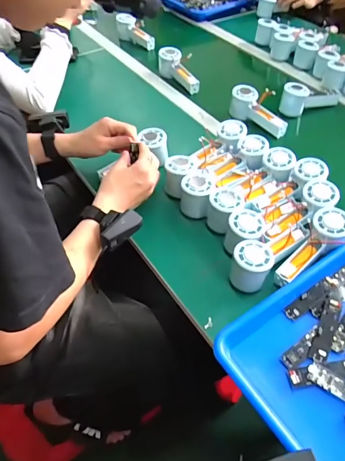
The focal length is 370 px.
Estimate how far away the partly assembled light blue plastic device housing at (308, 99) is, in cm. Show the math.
Opposite edges: (283, 89), (337, 103)
Physical size ≈ 13.6 cm
Size in pixels = sqrt((337 - 283)^2 + (103 - 89)^2) = 56 px
Distance from the camera = focal length * physical size / size in pixels = 370 * 13.6 / 56 = 89.9 cm
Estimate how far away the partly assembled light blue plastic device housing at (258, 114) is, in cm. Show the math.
Opposite edges: (231, 96), (287, 123)
Physical size ≈ 14.2 cm
Size in pixels = sqrt((287 - 231)^2 + (123 - 96)^2) = 62 px
Distance from the camera = focal length * physical size / size in pixels = 370 * 14.2 / 62 = 84.7 cm
